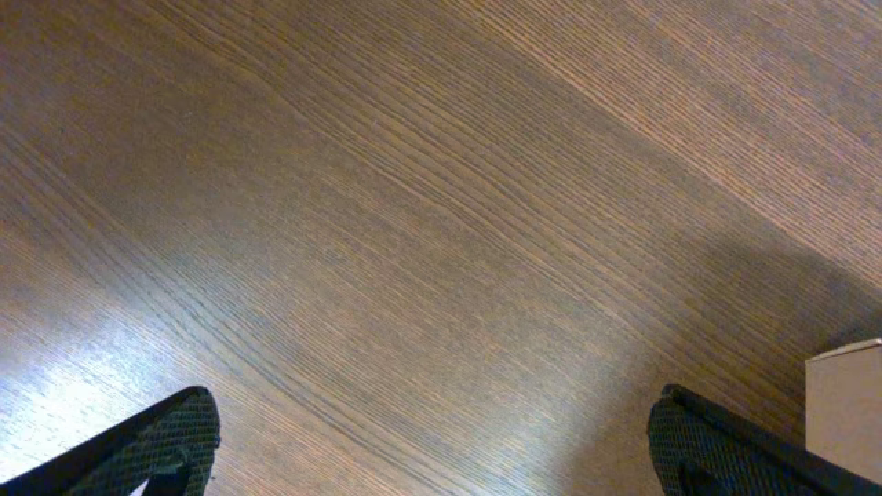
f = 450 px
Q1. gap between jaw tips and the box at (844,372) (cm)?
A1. Approximately 26.7 cm.

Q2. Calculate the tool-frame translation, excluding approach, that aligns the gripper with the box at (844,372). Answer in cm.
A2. Right 22.0 cm, down 9.5 cm.

